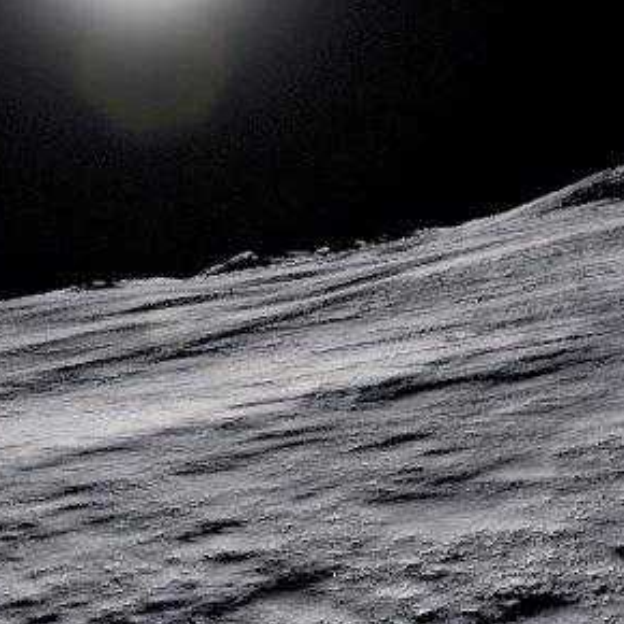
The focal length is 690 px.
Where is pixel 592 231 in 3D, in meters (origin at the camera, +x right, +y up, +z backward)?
(14.41, 3.68, -41.89)

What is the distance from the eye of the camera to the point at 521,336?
1879cm

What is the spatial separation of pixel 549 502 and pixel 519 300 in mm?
16462

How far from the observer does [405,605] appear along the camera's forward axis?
6023 millimetres

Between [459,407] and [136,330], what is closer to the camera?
[459,407]

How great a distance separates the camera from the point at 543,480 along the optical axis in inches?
346

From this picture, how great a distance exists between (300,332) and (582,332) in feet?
41.2

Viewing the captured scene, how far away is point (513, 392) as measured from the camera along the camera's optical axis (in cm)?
1359

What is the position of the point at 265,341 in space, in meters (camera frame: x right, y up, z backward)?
(-1.97, -1.31, -28.18)

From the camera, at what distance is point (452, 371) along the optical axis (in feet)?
54.4

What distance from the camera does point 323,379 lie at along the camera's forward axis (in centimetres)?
1855

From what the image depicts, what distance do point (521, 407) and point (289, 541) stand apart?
5881mm

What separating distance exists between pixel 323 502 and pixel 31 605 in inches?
158

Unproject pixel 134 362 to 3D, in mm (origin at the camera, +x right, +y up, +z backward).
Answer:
(-7944, -2297, -30025)

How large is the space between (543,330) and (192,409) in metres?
9.08

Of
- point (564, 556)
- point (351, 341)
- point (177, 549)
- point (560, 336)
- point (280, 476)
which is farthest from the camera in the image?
point (351, 341)

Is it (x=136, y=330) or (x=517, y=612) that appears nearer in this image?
(x=517, y=612)

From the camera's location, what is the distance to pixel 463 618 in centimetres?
569

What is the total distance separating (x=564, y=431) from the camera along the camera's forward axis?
34.9ft

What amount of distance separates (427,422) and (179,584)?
6.46 metres

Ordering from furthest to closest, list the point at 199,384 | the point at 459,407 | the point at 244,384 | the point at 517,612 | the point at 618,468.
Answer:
the point at 199,384
the point at 244,384
the point at 459,407
the point at 618,468
the point at 517,612

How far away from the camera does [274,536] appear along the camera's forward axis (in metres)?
8.08

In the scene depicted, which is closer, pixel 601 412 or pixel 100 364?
pixel 601 412
